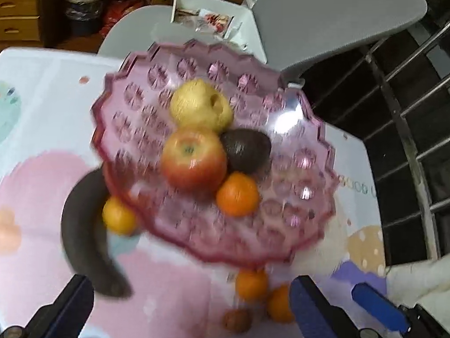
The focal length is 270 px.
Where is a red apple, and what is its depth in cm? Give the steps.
Position in the image: (193, 159)
Opposite edges: (160, 159), (227, 159)
Size in pixels = 227 - 160 = 67 px
Physical size ≈ 6.3 cm
Depth = focal length × physical size / size in pixels = 270 × 6.3 / 67 = 25.4 cm
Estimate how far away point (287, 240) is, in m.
0.246
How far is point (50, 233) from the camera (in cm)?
24.2
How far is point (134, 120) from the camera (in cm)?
26.9
